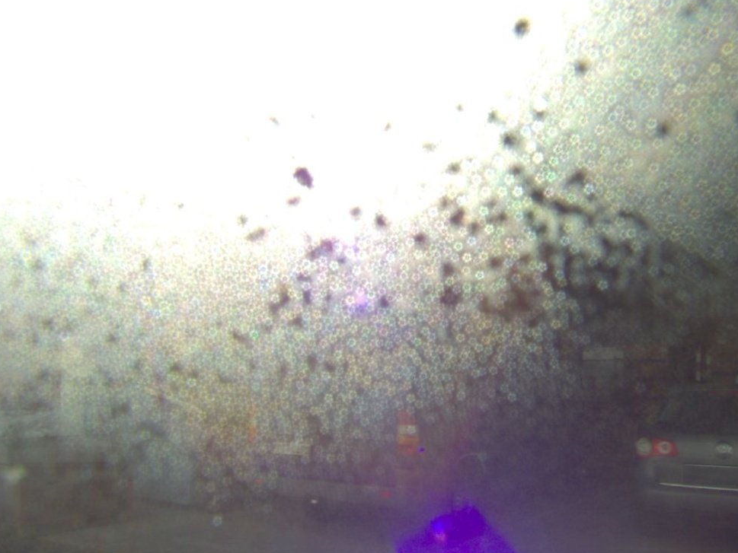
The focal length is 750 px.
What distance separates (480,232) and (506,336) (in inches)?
216

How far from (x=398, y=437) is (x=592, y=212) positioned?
9.15 m

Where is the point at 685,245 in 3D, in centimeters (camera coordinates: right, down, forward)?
(668, -63, 1578)

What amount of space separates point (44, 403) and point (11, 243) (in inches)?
399

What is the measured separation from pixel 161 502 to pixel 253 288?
14.4 meters

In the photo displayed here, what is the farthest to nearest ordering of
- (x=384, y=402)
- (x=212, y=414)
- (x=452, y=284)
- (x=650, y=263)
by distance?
(x=452, y=284) → (x=650, y=263) → (x=212, y=414) → (x=384, y=402)

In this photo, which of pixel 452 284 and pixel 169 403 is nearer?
pixel 169 403

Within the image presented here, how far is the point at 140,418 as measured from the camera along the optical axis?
881 cm

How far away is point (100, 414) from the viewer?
9.19 meters

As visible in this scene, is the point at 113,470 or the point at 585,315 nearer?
the point at 113,470

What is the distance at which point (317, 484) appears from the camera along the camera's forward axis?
6580 millimetres

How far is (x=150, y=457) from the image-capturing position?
28.4ft

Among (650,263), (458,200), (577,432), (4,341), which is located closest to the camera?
(577,432)

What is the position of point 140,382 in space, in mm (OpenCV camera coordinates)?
(-2704, 1223, 8862)

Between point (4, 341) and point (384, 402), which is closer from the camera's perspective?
point (384, 402)

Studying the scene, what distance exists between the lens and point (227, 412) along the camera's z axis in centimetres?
835

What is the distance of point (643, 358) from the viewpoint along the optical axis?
16.2m

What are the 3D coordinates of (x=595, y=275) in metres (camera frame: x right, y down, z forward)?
(5.69, -0.01, 18.78)

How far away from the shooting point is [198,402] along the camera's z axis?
834cm

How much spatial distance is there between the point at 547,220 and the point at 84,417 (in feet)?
31.2

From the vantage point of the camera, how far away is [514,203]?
14.1m

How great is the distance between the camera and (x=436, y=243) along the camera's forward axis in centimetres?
1702

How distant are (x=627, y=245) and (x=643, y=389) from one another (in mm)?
3072
